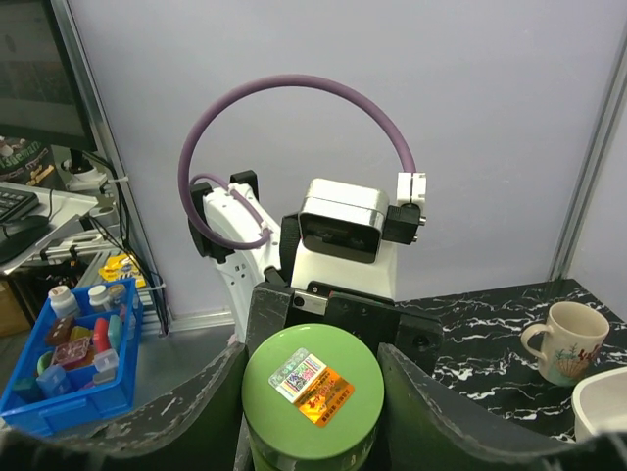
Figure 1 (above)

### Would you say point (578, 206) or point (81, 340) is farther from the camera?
point (578, 206)

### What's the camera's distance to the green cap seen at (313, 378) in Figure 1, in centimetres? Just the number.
11.7

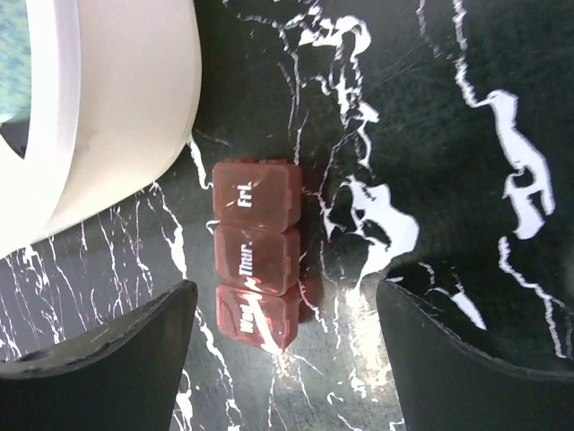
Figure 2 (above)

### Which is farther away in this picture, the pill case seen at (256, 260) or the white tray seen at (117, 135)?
pill case

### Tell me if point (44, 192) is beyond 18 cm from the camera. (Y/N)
N

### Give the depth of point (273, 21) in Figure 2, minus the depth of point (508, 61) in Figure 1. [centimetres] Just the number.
-52.6

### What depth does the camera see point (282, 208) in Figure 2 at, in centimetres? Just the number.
14.3

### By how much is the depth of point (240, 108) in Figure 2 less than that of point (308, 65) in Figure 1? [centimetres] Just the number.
45.4

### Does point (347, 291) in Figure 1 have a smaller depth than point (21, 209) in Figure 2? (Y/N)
N

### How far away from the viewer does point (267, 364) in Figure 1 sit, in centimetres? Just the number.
12.0

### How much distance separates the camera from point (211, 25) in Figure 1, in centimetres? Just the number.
57.4

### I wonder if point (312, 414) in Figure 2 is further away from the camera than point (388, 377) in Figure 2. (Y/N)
Y

